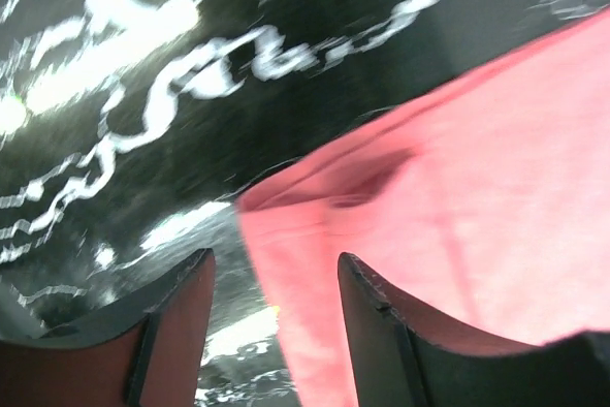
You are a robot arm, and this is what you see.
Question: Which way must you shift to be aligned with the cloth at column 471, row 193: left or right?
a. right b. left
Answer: a

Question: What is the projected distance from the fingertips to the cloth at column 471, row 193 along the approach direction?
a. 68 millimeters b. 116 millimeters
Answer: a

